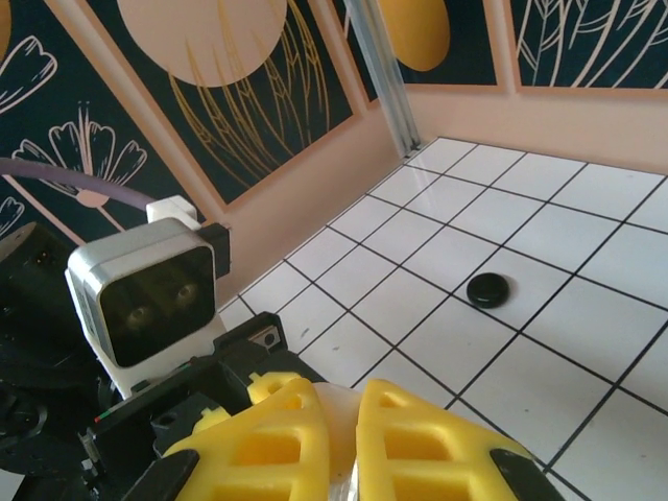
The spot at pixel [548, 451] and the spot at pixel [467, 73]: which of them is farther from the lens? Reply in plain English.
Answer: The more distant is the spot at pixel [467, 73].
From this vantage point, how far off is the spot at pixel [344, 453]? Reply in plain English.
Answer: 87 mm or so.
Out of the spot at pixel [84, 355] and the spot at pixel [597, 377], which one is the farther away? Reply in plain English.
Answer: Looks like the spot at pixel [597, 377].
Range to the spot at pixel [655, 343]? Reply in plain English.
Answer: About 381 mm from the camera.
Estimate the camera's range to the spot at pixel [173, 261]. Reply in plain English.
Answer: Looks like 138 mm.
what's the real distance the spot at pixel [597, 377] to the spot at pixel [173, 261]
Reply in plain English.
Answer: Just about 401 mm.
